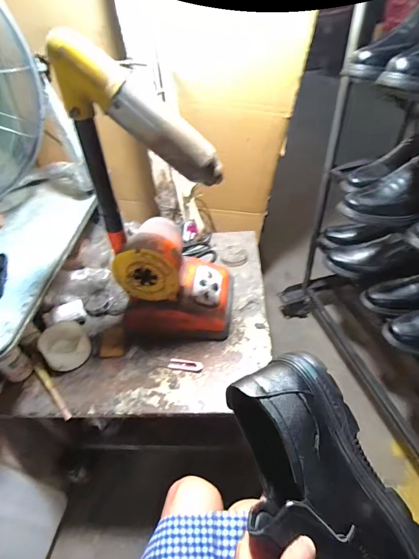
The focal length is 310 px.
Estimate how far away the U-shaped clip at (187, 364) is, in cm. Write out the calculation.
Edge pixels: (168, 363), (203, 368)
Physical size ≈ 7.3 cm
Size in pixels = √((203 − 168)² + (368 − 363)²) = 35 px
Distance from the camera = focal length × physical size ÷ size in pixels = 310 × 7.3 ÷ 35 = 64.7 cm
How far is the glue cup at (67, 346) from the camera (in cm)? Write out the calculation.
Edge pixels: (51, 325), (78, 368)
Physical size ≈ 10.8 cm
Size in pixels = √((78 − 51)² + (368 − 325)²) = 51 px
Distance from the camera = focal length × physical size ÷ size in pixels = 310 × 10.8 ÷ 51 = 65.6 cm
